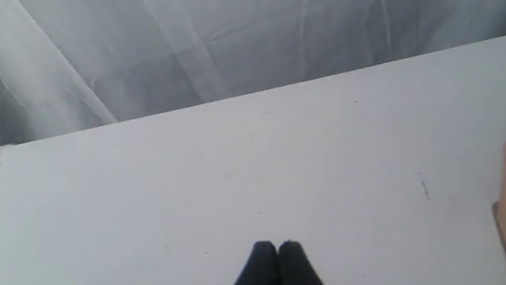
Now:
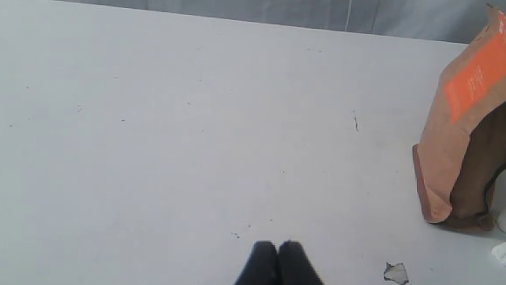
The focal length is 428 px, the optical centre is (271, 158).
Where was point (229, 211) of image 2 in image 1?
out of view
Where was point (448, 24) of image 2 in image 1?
[501, 7]
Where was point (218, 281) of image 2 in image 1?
out of view
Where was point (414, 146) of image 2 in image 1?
[495, 208]
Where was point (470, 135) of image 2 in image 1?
out of view
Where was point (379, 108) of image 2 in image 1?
[446, 160]
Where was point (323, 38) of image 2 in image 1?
[368, 80]
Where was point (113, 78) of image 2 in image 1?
[189, 200]
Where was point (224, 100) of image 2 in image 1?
[291, 196]
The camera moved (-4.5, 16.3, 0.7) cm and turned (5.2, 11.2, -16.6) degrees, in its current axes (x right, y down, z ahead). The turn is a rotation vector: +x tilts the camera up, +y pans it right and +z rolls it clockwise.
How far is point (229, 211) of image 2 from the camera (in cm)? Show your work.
In image 1: out of view, so can't triangulate
Estimated depth ≈ 40.0 cm
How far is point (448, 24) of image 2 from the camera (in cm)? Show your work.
In image 1: (501, 7)
Lens distortion: small
Corrected for the turn = (501, 7) rotated by (-5.2, -11.2, 16.6) degrees = (424, 112)
Shift in y = 112 - 24 = 88 px
Pixels from centre = 112 - 158 = -46 px
Depth = (focal length × move down - pixels from centre × move ahead) / shift = (428 × 16.3 - (-46) × 0.7) / 88 = (6976.4 - (-32.2)) / 88 = 7008.6 / 88 = 79.6 cm
